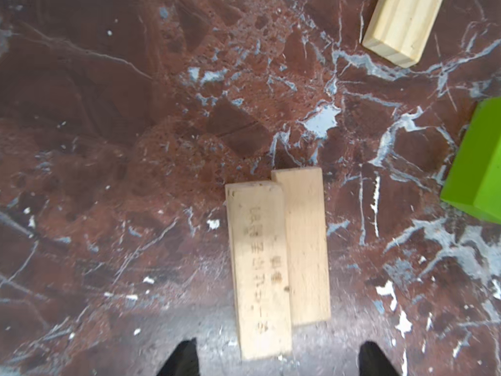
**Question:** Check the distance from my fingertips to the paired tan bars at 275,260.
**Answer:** 6.0 cm away.

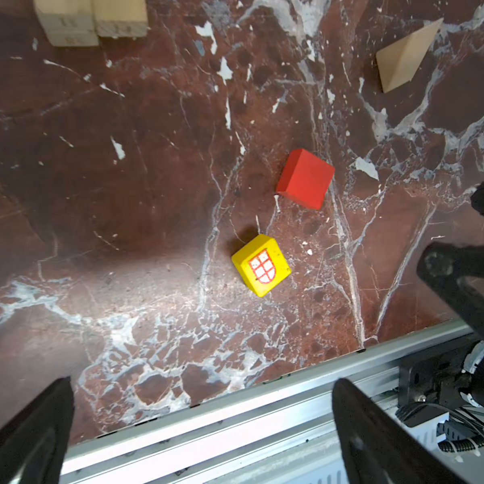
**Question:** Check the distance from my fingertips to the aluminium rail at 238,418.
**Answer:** 16.0 cm away.

